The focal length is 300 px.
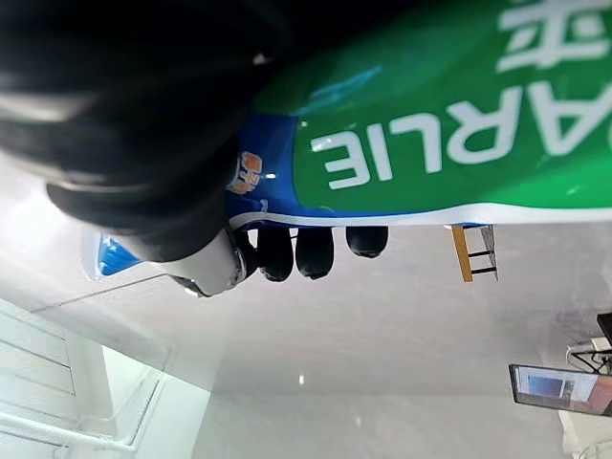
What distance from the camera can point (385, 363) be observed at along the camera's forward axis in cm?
110.8

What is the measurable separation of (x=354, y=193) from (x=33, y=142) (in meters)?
0.074

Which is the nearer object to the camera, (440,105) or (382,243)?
(440,105)

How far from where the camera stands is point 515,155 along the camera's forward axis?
3.59 inches

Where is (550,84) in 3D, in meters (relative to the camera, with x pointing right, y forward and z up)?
(0.049, 0.057, 0.031)

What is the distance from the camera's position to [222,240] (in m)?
0.090

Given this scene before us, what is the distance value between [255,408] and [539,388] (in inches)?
49.90

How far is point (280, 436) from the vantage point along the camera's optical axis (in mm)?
1450

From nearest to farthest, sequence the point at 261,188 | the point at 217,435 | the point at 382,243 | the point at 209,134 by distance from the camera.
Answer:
the point at 209,134
the point at 261,188
the point at 382,243
the point at 217,435

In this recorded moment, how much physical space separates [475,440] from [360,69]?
1423mm

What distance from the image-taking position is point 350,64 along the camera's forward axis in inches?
2.87

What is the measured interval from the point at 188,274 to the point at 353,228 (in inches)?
2.45

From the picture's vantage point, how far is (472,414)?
1.142 m

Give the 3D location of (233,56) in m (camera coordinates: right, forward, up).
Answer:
(-0.012, 0.061, 0.038)

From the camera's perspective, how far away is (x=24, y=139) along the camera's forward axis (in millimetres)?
54

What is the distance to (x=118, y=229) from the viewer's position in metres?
0.069

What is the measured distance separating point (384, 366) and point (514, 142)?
118.2 centimetres

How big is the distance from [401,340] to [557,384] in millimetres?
389

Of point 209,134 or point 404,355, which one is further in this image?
point 404,355

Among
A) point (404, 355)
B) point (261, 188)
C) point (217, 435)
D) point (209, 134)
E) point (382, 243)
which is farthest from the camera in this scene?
point (217, 435)

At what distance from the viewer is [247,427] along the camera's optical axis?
156.3cm

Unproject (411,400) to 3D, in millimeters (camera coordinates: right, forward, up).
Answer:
(502, 1272, -652)

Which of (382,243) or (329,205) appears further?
(382,243)
